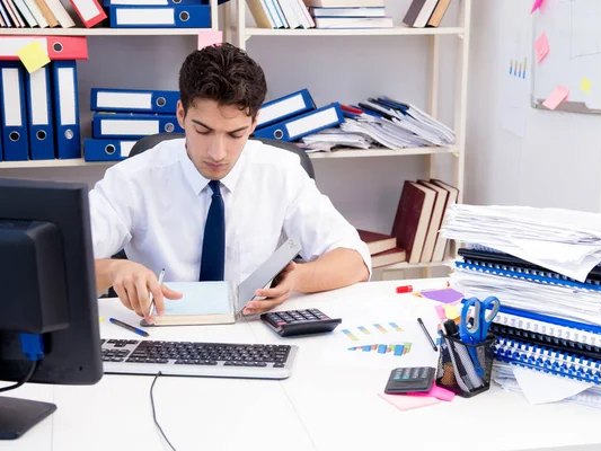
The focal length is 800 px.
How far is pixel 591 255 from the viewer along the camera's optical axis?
124 centimetres

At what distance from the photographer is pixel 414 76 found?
3.28 metres

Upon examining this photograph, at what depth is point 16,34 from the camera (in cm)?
258

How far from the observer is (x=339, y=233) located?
6.69ft

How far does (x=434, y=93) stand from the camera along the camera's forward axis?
3.25 meters

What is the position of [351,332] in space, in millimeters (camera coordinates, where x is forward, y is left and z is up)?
(1539, -97, -204)

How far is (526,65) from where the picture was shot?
2.84 m

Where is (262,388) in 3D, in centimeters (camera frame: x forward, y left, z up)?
(127, 6, -26)

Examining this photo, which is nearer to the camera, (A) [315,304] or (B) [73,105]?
(A) [315,304]

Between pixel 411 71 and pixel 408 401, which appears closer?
pixel 408 401

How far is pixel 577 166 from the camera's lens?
8.46ft

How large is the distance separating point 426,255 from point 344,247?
1201 mm

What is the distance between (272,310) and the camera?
167cm

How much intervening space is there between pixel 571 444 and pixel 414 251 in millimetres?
2006

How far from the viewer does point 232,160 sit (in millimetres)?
1918

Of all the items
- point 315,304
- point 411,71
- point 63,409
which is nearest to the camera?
point 63,409

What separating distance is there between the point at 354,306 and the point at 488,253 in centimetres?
42

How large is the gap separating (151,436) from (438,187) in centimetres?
215

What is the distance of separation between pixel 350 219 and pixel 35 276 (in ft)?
7.74

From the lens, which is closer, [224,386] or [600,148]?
[224,386]

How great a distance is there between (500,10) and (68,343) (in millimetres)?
2398

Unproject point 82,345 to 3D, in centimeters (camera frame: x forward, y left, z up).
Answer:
(111, 30, -17)

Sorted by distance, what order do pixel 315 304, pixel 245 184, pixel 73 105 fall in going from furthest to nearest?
pixel 73 105 > pixel 245 184 > pixel 315 304
